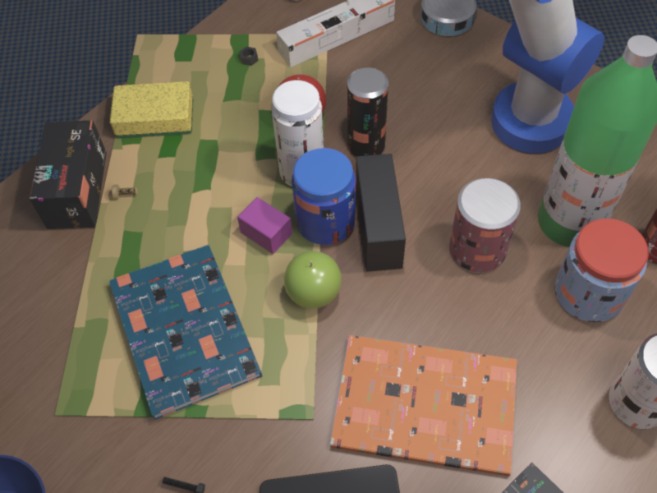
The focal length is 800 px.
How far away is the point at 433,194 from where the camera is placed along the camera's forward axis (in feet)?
3.573

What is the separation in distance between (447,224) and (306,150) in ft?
0.695

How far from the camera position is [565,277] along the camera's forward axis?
952 millimetres

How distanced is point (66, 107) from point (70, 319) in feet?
4.138

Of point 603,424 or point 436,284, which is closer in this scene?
point 603,424

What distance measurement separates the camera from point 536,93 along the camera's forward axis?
105.3 cm

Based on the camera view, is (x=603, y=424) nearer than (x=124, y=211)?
Yes

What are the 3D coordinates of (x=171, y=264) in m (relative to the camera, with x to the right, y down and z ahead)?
(-0.202, 0.024, 1.021)

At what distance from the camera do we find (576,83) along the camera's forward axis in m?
1.035

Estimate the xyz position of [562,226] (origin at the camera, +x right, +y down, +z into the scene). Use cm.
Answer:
(29.6, -2.5, 101.0)

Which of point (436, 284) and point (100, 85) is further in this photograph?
point (100, 85)

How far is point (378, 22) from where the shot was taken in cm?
125.1

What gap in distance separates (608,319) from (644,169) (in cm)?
25.2

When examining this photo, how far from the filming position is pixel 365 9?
4.007 feet

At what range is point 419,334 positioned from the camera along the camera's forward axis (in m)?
0.977

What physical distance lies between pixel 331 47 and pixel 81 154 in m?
0.422

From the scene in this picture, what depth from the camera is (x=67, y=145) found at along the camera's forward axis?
105.6 cm
